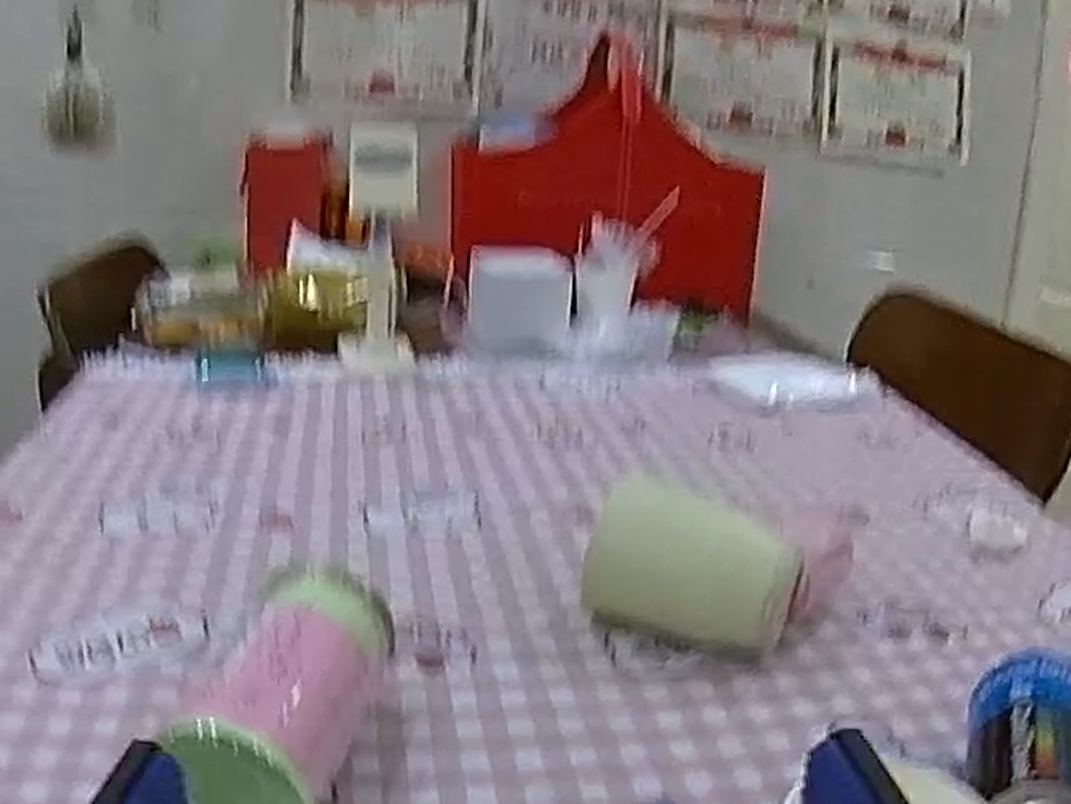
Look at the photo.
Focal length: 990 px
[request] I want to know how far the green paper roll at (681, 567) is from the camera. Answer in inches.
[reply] It's about 19.4 in away.
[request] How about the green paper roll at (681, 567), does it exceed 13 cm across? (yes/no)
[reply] No
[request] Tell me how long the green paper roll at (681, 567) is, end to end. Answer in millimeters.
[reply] That's around 108 mm.
